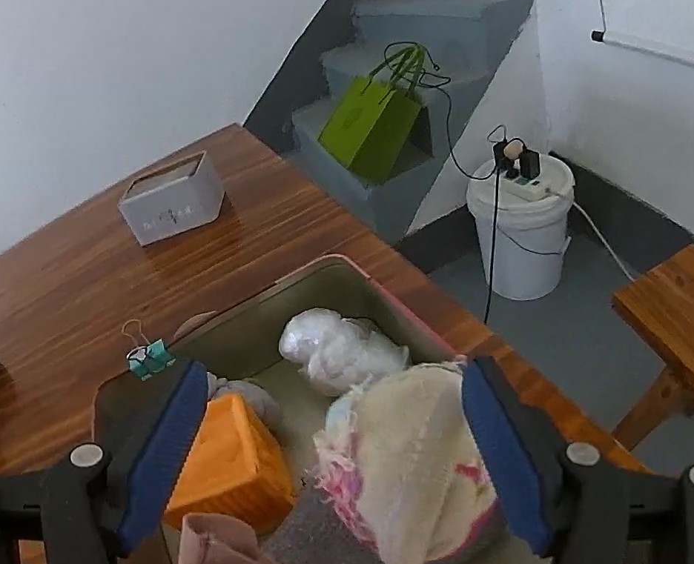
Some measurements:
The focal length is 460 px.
Q: What is the depth value of point (37, 557)? Use inches. Reply in plain English.
A: The camera sees point (37, 557) at a depth of 8.3 inches.
Q: What is the depth value of point (580, 387)? Use inches. Reply in plain English.
A: The camera sees point (580, 387) at a depth of 39.4 inches.
Q: What is the depth value of point (562, 98)? Use inches. Reply in plain English.
A: The camera sees point (562, 98) at a depth of 45.3 inches.
Q: What is the depth value of point (88, 336)? Use inches. Reply in plain English.
A: The camera sees point (88, 336) at a depth of 15.4 inches.
Q: What is the depth value of point (97, 88)? Use inches. Reply in plain English.
A: The camera sees point (97, 88) at a depth of 60.8 inches.
